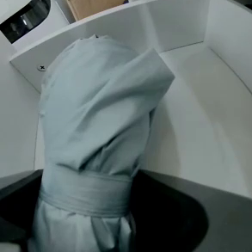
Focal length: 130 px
**Can you tell how far the spot at pixel (14, 9) is from the camera?
1. 6in
2. 9in
3. 2in
4. 4in**
2

**Distance from camera: which is greater, the folded grey umbrella at (93, 105) or the spot at pixel (46, 18)?
1. the folded grey umbrella at (93, 105)
2. the spot at pixel (46, 18)**
2

**What's the camera's distance to the spot at pixel (88, 22)? A rough figure will do.**
4in

**which one is more distant the spot at pixel (120, 59) or the spot at pixel (165, 139)
1. the spot at pixel (120, 59)
2. the spot at pixel (165, 139)**
2

**farther from camera: the spot at pixel (24, 59) or the spot at pixel (56, 162)?
1. the spot at pixel (56, 162)
2. the spot at pixel (24, 59)**
2

